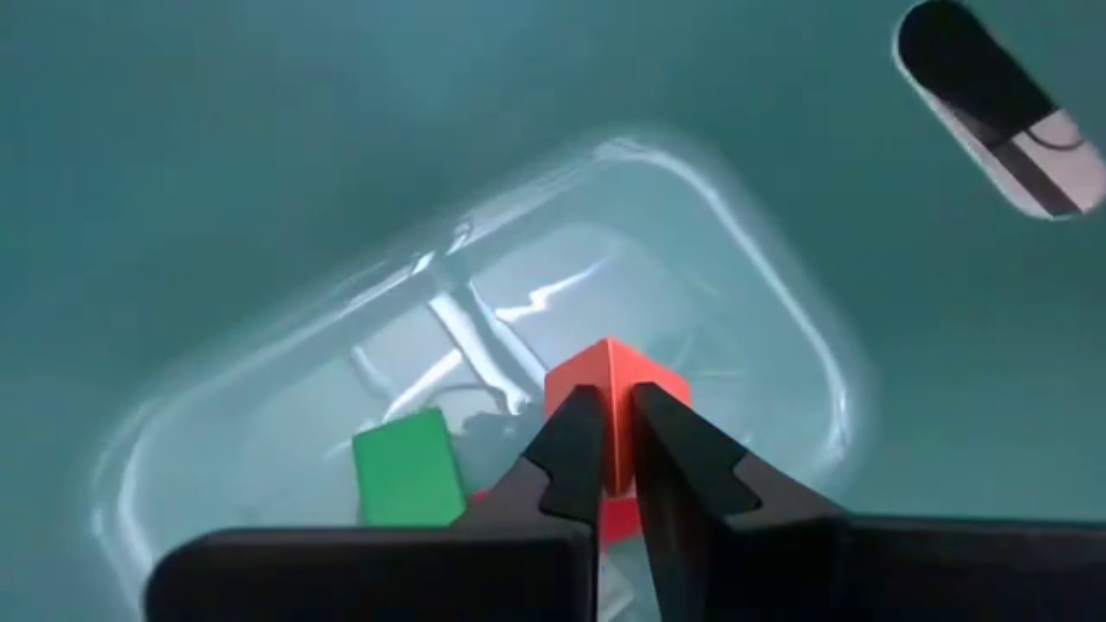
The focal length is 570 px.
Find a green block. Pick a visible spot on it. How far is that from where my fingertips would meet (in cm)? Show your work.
Where the fingertips would meet: at (612, 410), depth ≈ 10.9 cm
Green block: at (408, 481), depth ≈ 17.0 cm
Forward = object depth − fingertip depth = 17.0 − 10.9 = 6.1 cm
Right of the fingertips ≈ -5.6 cm
Down from the fingertips ≈ 3.2 cm
Total distance = √(forward² + right² + down²) = √(6.1² + (-5.6)² + 3.2²) = 8.9 cm
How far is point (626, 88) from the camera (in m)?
0.178
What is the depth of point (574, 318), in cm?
19.9
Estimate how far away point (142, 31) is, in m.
0.091
